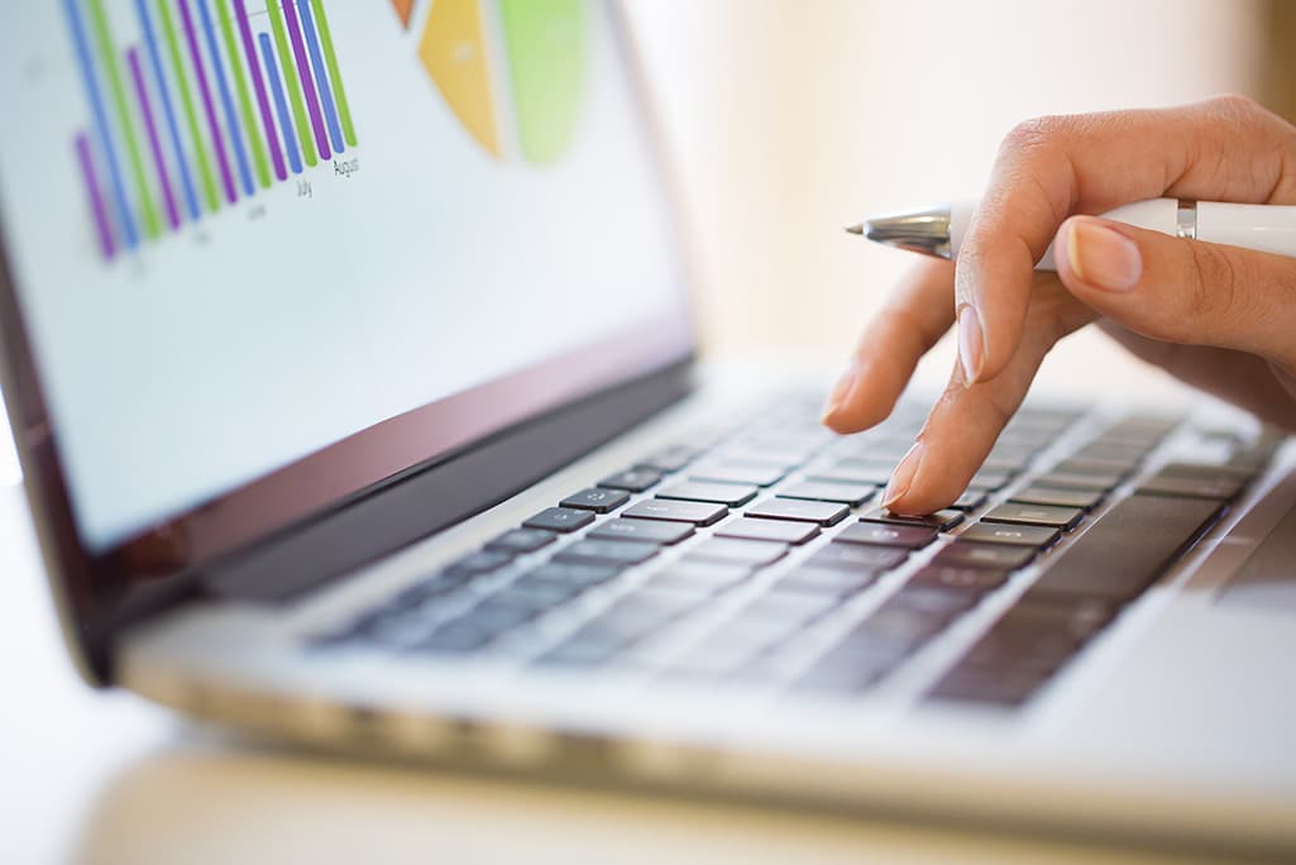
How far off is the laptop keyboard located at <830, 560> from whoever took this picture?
42.4 cm
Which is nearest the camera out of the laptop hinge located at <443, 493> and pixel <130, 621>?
Pixel <130, 621>
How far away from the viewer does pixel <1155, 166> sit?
50.6 cm
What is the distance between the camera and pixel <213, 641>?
38.4 cm
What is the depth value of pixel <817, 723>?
34.4 cm
